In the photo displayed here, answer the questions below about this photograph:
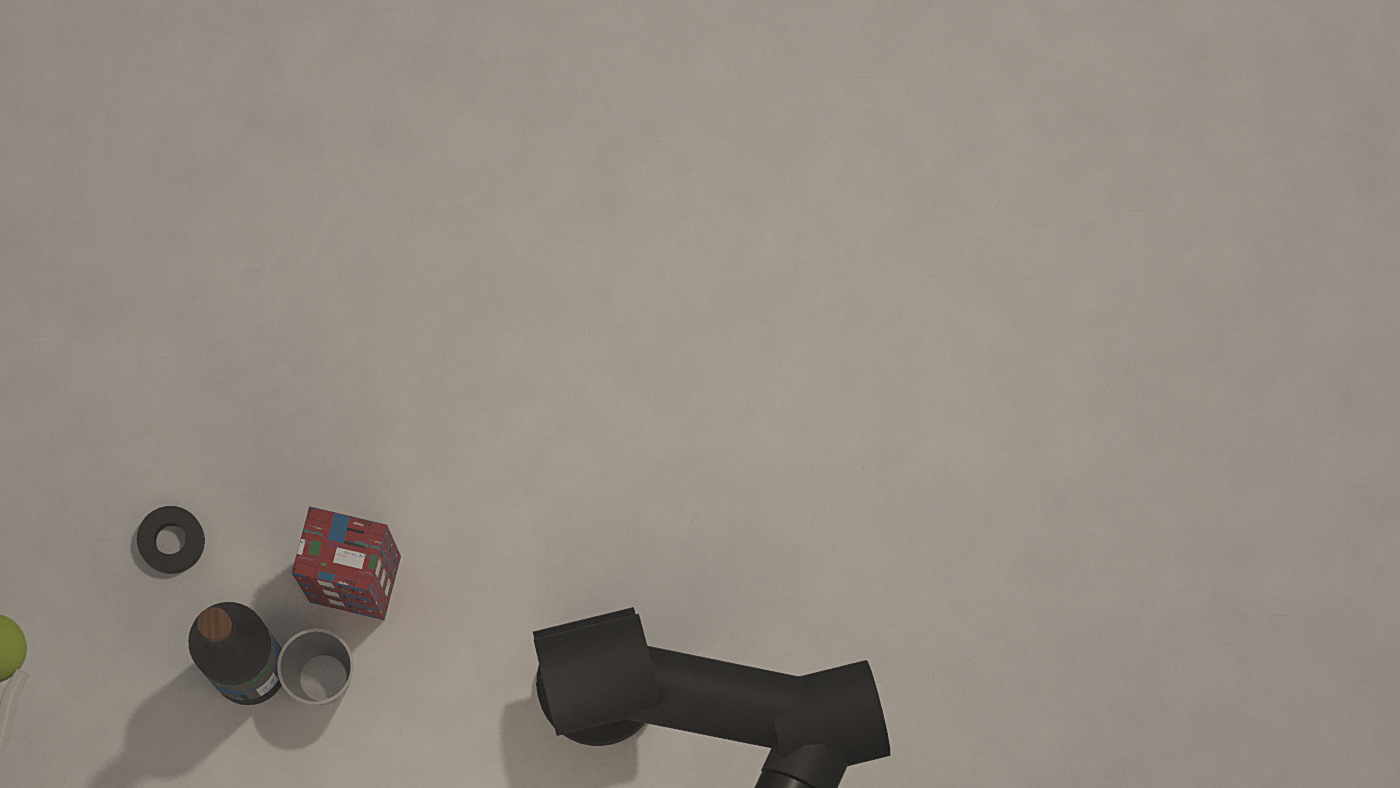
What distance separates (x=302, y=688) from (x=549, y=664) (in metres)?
0.433

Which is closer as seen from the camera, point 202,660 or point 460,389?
point 202,660

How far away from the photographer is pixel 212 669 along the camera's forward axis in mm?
3911

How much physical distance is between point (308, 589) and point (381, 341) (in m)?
0.295

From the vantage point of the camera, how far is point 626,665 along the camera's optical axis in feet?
12.334

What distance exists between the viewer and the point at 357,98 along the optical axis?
4.233 metres

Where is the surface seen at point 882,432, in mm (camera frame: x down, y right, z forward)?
(39, 185, 4160)

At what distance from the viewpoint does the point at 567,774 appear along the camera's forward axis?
4.090m

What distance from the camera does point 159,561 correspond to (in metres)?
4.115

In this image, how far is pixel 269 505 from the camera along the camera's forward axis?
4146 mm

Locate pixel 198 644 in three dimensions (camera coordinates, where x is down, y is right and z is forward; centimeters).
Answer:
(23.9, -47.8, 390.1)

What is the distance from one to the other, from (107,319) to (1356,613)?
1.302 metres

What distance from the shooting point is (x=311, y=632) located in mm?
4031

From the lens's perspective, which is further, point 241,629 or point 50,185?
point 50,185

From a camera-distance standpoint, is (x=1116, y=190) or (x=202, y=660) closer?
(x=202, y=660)

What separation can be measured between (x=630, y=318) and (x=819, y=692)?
0.548m

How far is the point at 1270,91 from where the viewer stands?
4.233m

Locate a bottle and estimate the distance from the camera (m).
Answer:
(236,652), 3.889 m
